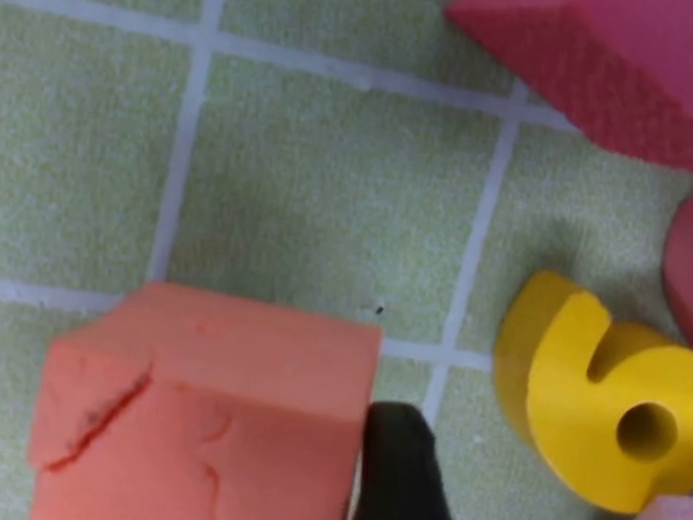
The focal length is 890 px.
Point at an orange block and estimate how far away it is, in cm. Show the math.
Position in the image: (200, 441)
Endpoints: (33, 423), (352, 486)
Size in the image = sqrt((352 - 33)**2 + (486 - 423)**2) = 325 px
Actual size ~ 3.5 cm
Depth = focal length * actual size / size in the image = 890 * 3.5 / 325 = 9.6 cm
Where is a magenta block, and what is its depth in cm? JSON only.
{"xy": [611, 13], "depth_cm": 10.5}
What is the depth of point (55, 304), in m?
0.14
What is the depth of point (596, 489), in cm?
14.7
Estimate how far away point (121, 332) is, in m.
0.11
